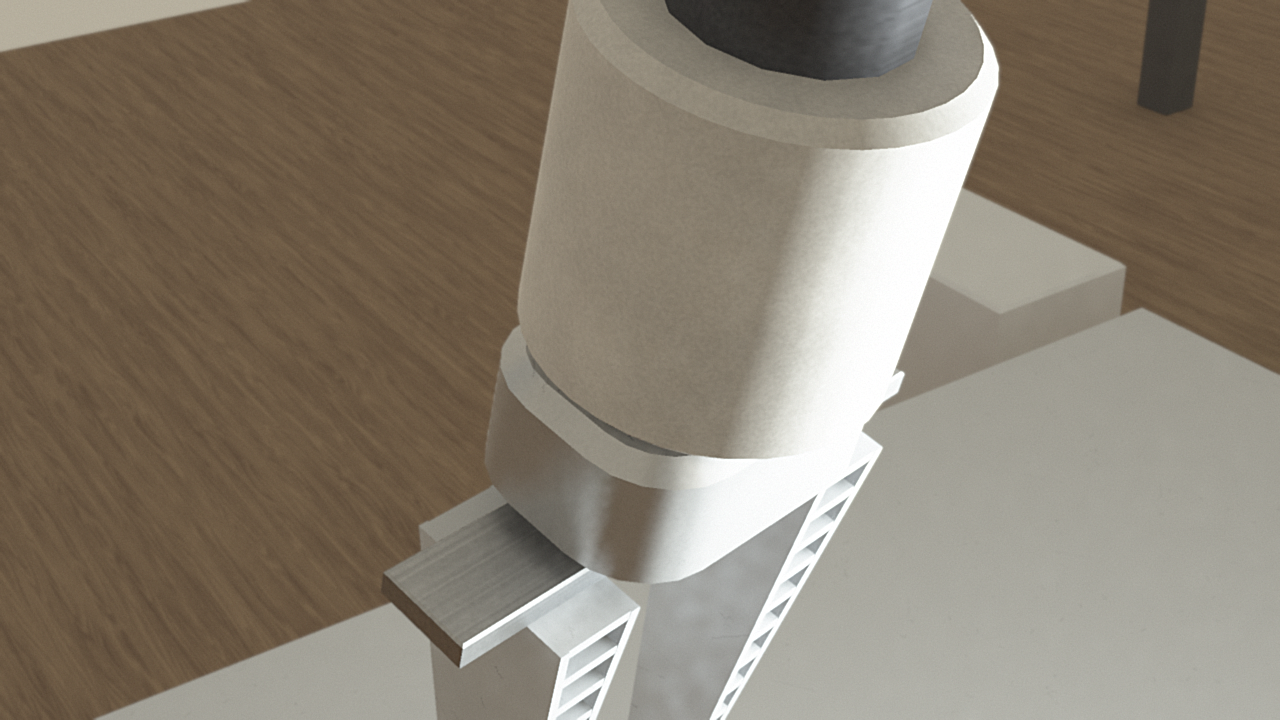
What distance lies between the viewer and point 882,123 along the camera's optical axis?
0.241 meters

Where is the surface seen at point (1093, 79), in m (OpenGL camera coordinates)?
(0.955, 0.591, -3.681)

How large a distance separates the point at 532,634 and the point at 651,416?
0.047 m

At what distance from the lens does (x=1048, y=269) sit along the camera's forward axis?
166.4cm

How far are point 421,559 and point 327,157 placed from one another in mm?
3205

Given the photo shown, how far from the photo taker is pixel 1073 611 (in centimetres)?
101.6

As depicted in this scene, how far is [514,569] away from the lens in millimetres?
295

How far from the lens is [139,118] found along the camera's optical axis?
3.626 metres

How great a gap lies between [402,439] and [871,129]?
7.517ft

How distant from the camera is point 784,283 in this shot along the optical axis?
253mm

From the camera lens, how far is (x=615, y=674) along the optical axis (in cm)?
97.7

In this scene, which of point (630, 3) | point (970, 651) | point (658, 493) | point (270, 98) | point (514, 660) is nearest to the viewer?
point (630, 3)

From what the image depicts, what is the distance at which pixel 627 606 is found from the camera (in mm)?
301

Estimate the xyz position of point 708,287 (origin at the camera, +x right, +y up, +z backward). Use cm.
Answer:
(1.0, 1.1, -25.5)

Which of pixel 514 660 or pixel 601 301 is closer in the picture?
pixel 601 301

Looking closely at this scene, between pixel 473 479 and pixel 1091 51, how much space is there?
2059mm

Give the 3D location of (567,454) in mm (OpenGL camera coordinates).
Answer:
(-12, -15, -283)

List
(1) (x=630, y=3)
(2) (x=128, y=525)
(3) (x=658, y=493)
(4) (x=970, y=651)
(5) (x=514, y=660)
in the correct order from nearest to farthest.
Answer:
(1) (x=630, y=3)
(3) (x=658, y=493)
(5) (x=514, y=660)
(4) (x=970, y=651)
(2) (x=128, y=525)

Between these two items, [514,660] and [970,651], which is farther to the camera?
[970,651]

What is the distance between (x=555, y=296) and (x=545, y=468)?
3.2cm

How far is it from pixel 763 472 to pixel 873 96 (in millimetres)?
74

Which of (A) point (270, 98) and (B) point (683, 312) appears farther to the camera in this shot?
(A) point (270, 98)

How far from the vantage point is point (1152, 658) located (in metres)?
0.977
